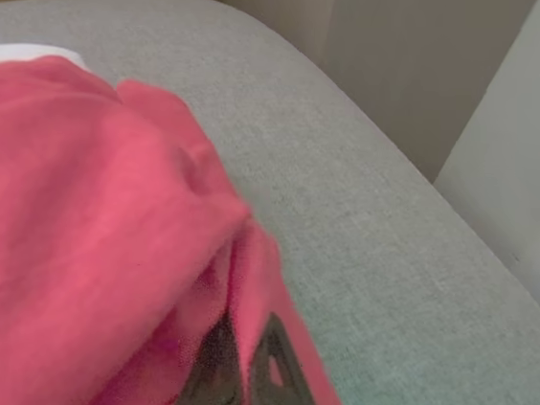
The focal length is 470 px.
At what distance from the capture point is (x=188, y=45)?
30.3 cm

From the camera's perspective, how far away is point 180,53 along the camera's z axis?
0.960 ft

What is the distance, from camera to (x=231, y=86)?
269mm

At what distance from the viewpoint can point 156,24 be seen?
1.054 feet

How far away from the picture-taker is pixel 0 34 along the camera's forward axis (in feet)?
0.906

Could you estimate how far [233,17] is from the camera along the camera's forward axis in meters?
0.351

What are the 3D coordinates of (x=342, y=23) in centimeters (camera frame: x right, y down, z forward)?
(5.0, -12.5, 36.6)

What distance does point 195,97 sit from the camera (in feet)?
0.834

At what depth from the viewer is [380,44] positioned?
38.6 cm

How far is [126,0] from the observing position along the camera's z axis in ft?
1.137
